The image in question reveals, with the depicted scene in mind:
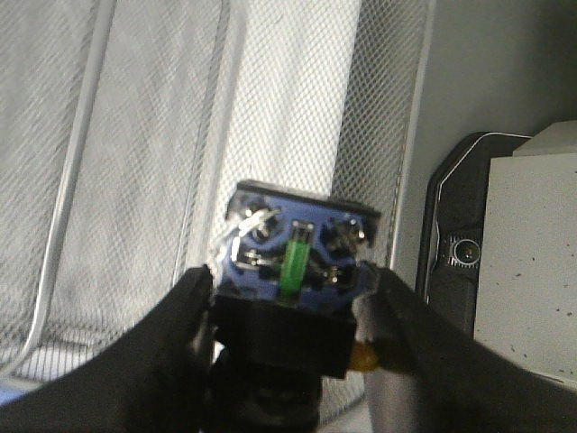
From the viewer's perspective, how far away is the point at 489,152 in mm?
889

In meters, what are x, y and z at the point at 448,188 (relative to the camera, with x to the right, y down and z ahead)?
(0.338, -0.018, 0.942)

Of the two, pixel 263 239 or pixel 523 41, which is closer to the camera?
pixel 263 239

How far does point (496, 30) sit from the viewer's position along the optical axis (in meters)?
1.04

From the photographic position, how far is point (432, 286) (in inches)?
36.92

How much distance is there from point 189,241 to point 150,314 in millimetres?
249

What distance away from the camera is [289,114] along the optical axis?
34.5 cm

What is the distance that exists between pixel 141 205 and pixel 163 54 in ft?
0.40

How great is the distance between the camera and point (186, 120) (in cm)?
34.8

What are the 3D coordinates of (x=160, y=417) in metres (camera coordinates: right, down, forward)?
(-0.022, 0.038, 0.076)

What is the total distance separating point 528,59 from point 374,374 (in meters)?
1.13

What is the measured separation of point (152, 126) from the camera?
34.5cm

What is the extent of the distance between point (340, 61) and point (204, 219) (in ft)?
0.53

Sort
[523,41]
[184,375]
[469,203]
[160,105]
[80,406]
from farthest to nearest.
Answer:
[523,41] → [469,203] → [160,105] → [184,375] → [80,406]

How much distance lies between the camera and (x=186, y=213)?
0.34 metres

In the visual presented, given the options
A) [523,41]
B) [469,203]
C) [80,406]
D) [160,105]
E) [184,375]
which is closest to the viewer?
[80,406]

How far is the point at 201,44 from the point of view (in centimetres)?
35.5

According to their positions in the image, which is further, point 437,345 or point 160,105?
point 160,105

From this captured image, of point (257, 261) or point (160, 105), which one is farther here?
point (160, 105)

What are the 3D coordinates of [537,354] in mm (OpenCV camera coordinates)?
(373, 238, 669)

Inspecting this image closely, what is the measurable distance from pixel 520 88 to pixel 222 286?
3.632 ft

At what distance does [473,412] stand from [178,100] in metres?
0.33

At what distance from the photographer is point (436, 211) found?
964 mm
